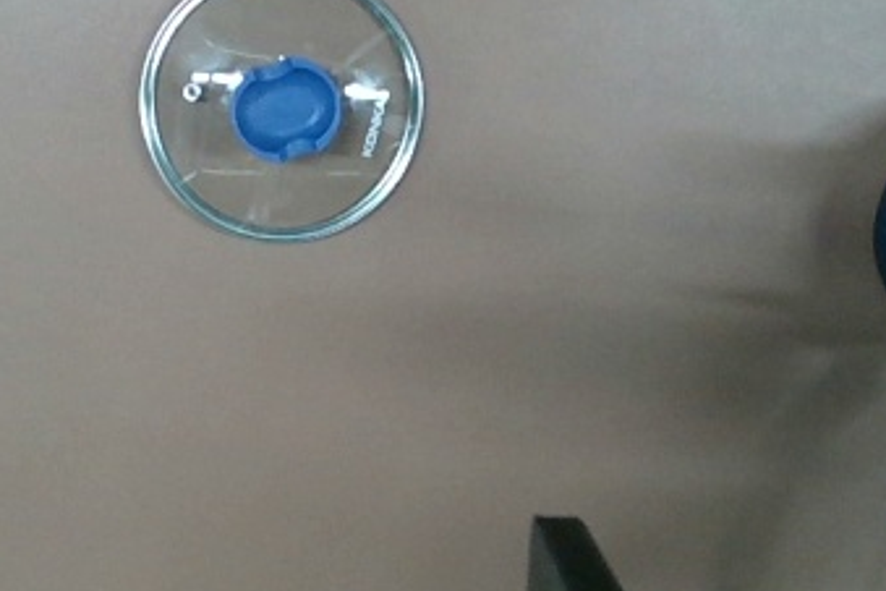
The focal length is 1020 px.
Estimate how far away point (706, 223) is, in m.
0.650
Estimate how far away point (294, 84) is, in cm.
57.0
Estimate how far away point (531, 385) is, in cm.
66.1
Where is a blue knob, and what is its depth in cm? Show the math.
Location: (283, 103)
Endpoints: (232, 123), (342, 95)
Size in pixels = sqrt((342 - 232)**2 + (123 - 95)**2) = 114 px
Physical size ~ 6.3 cm
Depth = focal length * physical size / size in pixels = 1020 * 6.3 / 114 = 56.4 cm
